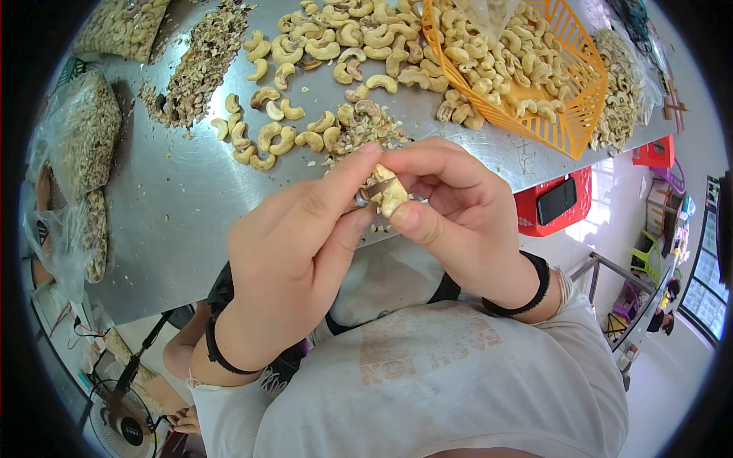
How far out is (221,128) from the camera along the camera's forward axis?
0.564 feet

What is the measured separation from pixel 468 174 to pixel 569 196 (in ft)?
1.977

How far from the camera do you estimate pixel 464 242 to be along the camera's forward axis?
11.5 centimetres

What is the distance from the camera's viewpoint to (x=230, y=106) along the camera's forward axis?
0.543 ft

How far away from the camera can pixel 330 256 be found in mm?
120

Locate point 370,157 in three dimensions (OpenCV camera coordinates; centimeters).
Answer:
(-0.3, -3.2, 10.2)

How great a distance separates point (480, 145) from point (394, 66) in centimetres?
11.4

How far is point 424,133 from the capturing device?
20.2cm

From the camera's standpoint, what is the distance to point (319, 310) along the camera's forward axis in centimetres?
12.1

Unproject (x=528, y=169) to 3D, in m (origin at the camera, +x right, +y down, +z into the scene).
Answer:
(0.174, -0.070, 0.223)

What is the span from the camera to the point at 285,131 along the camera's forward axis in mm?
177

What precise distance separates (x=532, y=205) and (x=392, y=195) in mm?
538

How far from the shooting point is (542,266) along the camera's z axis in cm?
17.5

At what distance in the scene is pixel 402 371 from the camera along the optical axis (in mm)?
150

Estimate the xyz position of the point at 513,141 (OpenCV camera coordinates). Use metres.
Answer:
(0.148, -0.096, 0.212)
